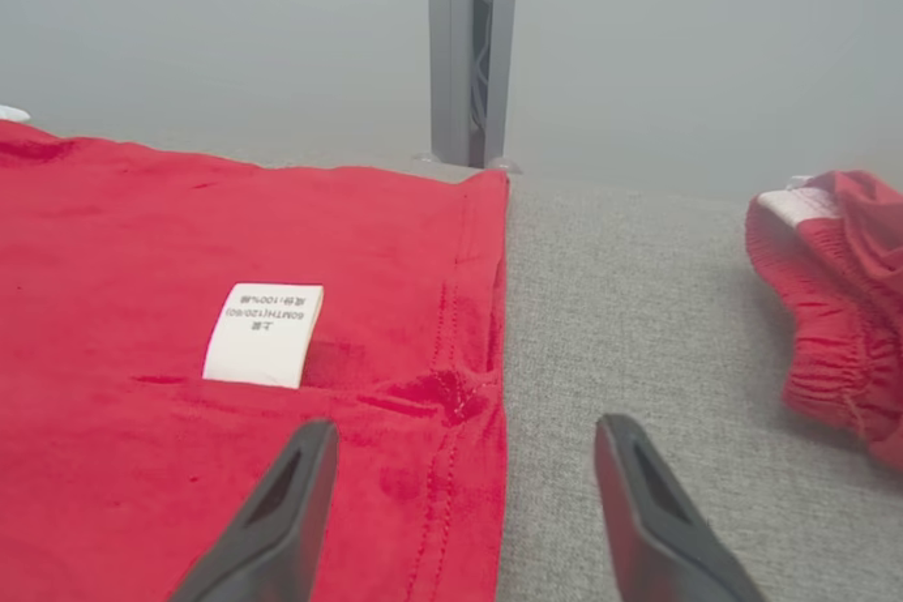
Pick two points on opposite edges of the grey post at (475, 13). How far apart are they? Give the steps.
True size ≈ 7.1 cm
Opposite edges: (429, 13), (514, 13)
Size in pixels = 514 - 429 = 85 px
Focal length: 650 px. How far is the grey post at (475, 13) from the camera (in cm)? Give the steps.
Depth = focal length × true size / size in pixels = 650 × 7.1 / 85 = 54.3 cm
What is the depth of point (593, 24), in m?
0.52
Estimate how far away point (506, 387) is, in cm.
18.9
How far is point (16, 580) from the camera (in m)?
0.13
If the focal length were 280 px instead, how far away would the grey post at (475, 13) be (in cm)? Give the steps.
Depth = focal length × true size / size in pixels = 280 × 7.1 / 85 = 23.4 cm
